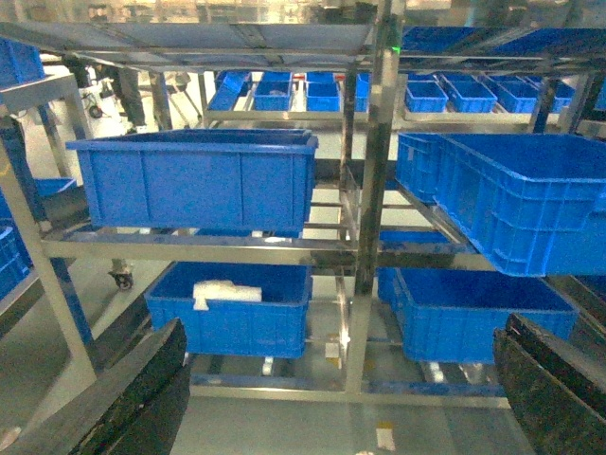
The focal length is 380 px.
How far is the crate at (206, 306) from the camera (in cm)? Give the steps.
Physical size ~ 40.8 cm
Edge pixels: (148, 304), (305, 312)
Size in pixels = sqrt((305 - 148)**2 + (312 - 304)**2) = 157 px
Depth = focal length * physical size / size in pixels = 380 * 40.8 / 157 = 98.8 cm
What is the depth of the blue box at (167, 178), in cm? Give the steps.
Physical size ~ 45.8 cm
Edge pixels: (83, 177), (312, 180)
Size in pixels = sqrt((312 - 83)**2 + (180 - 177)**2) = 229 px
Depth = focal length * physical size / size in pixels = 380 * 45.8 / 229 = 76.0 cm
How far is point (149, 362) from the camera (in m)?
0.08
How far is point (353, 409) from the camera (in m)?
1.19
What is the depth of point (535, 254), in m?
0.60
